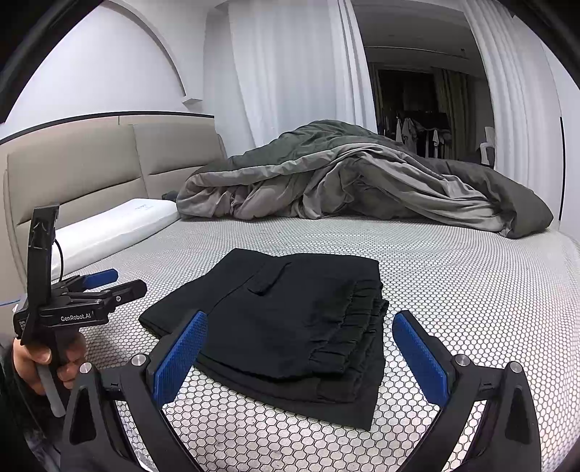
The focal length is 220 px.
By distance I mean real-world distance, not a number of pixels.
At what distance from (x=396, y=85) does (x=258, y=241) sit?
325.6 cm

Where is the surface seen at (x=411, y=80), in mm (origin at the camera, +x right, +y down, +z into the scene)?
(1674, -2448, 2189)

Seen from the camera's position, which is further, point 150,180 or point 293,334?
point 150,180

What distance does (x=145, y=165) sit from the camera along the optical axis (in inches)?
42.25

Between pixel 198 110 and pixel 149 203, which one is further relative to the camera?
pixel 198 110

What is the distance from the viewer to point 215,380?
6.73 inches

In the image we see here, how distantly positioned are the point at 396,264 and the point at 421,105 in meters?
3.25

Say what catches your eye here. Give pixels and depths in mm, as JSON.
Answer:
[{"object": "rumpled grey duvet", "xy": [363, 182], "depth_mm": 630}, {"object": "honeycomb-patterned bed cover", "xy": [471, 283], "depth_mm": 287}, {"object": "black pants", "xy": [290, 327], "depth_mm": 210}, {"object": "white pillow", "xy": [109, 229], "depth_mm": 563}]

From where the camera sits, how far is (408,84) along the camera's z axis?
2227mm

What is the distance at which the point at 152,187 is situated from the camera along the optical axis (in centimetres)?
113.1

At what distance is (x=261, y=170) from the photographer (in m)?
0.65

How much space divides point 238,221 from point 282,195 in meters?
0.18

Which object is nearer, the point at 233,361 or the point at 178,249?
the point at 233,361

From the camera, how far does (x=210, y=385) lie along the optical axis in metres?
0.17

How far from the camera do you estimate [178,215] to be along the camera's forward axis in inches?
32.87

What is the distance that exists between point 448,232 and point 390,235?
19.4cm

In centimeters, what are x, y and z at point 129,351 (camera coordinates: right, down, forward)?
(-20.9, 12.9, 19.2)

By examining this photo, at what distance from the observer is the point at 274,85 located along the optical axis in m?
1.57
